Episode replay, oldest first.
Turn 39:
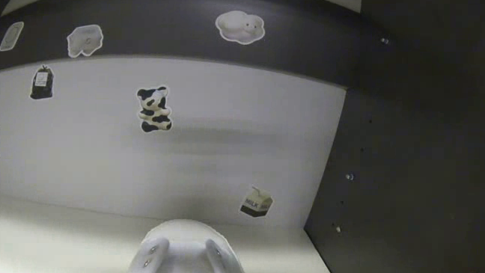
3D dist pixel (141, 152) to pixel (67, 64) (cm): 14.7
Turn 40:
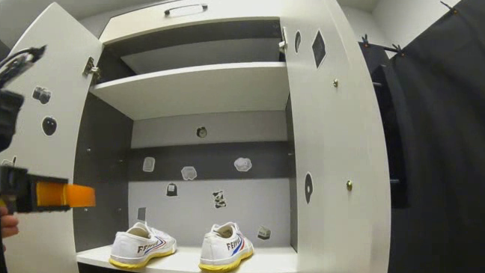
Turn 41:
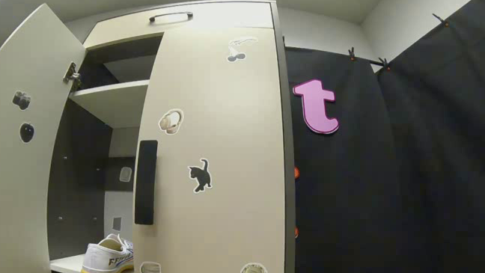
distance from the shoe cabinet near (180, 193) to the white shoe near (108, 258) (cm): 22.2
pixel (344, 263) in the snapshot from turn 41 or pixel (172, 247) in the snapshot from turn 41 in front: pixel (172, 247) in the snapshot from turn 41
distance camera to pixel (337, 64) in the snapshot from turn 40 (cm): 19.6
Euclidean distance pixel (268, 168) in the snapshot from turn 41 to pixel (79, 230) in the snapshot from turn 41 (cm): 54.5
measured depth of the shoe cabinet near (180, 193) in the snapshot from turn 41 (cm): 37.0
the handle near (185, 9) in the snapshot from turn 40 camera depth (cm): 55.6
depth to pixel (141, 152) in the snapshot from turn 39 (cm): 23.9
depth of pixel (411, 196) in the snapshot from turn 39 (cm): 13.7
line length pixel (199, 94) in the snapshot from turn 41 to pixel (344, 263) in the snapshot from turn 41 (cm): 83.0
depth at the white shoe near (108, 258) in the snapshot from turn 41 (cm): 35.2
